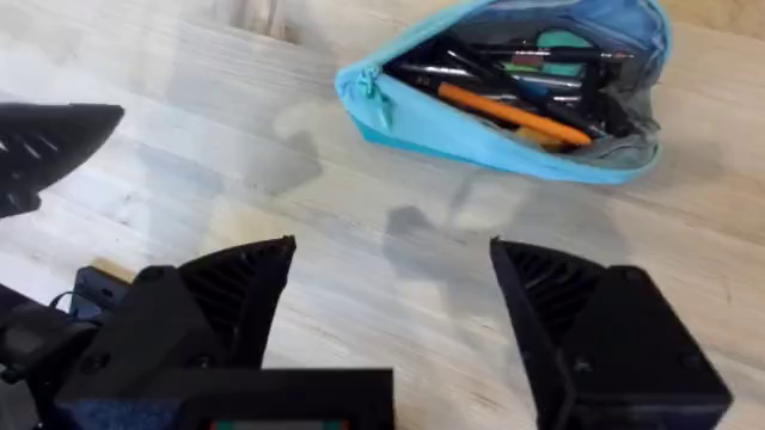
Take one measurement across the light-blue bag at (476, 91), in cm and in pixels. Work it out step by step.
Physical size: about 22.2 cm
Edges: (337, 91), (649, 91)
Size in the image = 649 - 337 = 312 px
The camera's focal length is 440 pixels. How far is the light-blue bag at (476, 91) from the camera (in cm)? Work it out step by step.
Distance from the camera = focal length * physical size / size in the image = 440 * 22.2 / 312 = 31.3 cm
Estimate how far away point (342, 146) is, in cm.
40.0
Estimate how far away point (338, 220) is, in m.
0.41
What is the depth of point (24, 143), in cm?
18.4
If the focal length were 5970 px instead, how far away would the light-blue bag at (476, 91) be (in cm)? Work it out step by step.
Distance from the camera = focal length * physical size / size in the image = 5970 * 22.2 / 312 = 424.8 cm
